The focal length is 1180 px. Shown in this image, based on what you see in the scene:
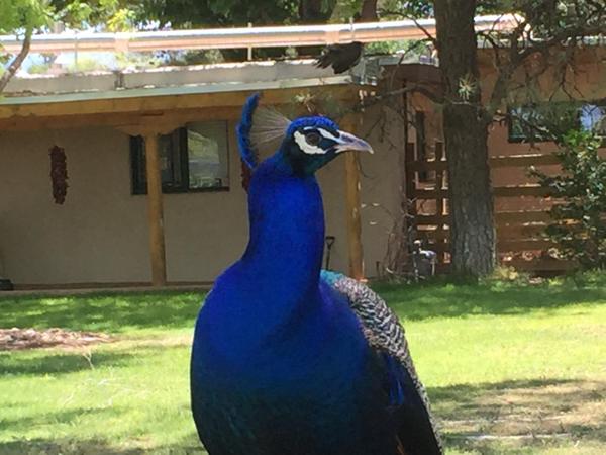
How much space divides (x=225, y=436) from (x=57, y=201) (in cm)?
1414

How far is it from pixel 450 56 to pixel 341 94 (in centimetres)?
138

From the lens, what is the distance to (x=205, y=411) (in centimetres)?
332

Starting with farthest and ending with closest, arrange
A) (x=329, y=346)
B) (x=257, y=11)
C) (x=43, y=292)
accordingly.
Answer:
(x=257, y=11)
(x=43, y=292)
(x=329, y=346)

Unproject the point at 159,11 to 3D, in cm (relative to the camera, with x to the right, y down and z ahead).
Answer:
(-280, -419, 2292)

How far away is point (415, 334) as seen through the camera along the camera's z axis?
9.75 m

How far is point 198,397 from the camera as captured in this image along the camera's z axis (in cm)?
335

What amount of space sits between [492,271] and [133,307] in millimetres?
4141

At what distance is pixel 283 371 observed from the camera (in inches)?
123

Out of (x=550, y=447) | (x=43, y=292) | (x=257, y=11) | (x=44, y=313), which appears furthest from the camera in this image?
(x=257, y=11)

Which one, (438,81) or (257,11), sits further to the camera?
(257,11)

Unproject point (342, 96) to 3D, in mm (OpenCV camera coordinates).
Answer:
(472, -1549, 13961)

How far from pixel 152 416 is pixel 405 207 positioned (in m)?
9.16

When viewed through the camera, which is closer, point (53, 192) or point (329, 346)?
point (329, 346)

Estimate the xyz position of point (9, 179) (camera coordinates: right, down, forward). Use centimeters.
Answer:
(-433, -71, 1741)

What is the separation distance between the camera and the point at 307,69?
14.2m

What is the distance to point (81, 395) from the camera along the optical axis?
7.51 meters

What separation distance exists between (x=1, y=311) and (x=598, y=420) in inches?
338

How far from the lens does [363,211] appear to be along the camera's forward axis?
1581cm

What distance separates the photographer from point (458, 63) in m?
13.4

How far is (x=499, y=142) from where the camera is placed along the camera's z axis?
17.5m

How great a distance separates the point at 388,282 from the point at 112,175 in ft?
16.5
